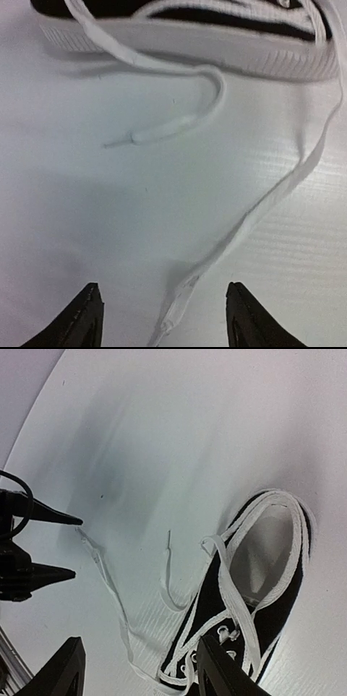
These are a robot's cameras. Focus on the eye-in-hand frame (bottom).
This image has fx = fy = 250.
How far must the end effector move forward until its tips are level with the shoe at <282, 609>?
about 3.6 cm
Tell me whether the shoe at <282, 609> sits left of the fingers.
nope
